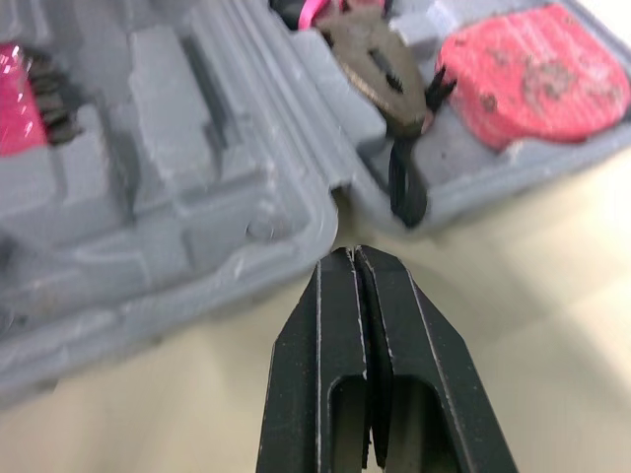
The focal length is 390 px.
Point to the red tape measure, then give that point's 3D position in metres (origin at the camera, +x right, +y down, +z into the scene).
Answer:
(532,64), at (0.069, -0.056, 0.121)

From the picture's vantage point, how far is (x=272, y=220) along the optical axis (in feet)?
0.37

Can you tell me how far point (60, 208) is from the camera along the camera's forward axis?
0.309ft

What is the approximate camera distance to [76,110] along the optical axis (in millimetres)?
116

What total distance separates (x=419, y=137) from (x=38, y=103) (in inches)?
4.54

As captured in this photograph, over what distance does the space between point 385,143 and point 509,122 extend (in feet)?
0.12

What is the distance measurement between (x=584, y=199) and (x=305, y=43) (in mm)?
110

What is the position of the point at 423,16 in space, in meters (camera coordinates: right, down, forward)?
(0.039, -0.082, 0.139)

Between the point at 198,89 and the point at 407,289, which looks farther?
the point at 198,89

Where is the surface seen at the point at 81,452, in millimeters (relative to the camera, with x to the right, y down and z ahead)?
(-58, 52, 93)

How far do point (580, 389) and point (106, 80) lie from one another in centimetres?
17.5

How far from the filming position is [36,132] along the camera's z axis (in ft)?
0.34

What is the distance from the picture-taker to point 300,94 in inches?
4.44

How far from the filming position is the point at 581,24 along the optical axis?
0.13 metres

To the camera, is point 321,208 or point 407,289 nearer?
point 407,289

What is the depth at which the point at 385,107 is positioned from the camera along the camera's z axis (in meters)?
0.12

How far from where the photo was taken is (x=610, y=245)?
0.13 meters
